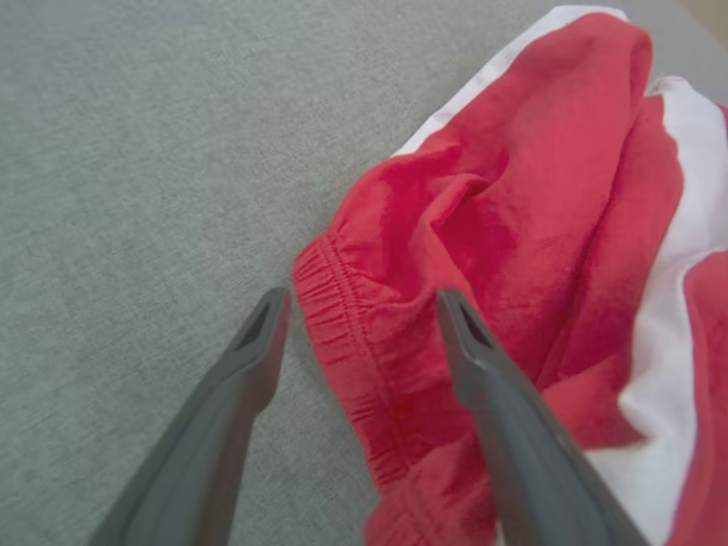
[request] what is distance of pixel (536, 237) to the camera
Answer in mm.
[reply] 131mm
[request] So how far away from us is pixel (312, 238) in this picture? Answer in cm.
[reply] 15cm
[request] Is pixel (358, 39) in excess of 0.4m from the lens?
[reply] No
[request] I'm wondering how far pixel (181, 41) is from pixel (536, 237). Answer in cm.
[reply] 17cm
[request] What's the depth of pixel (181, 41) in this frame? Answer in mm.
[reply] 164mm
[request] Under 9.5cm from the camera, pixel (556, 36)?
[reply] No
